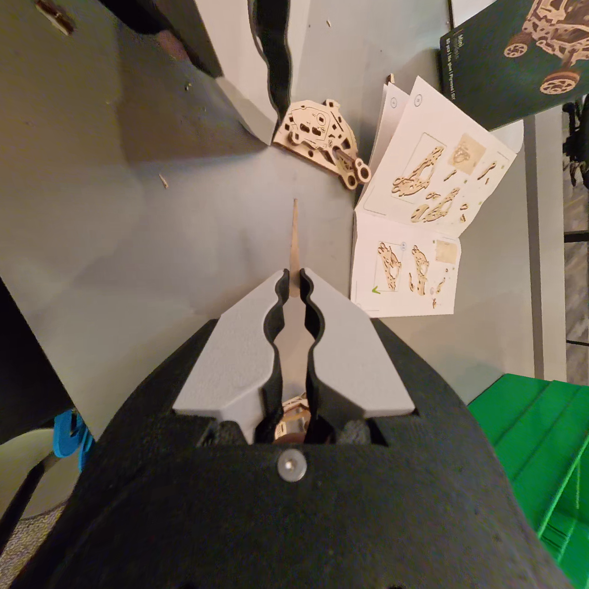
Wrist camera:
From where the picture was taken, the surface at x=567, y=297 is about 288.6 centimeters away.
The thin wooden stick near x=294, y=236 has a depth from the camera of 13.4 centimeters.
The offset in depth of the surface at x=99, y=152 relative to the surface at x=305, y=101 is -5.3 centimeters.
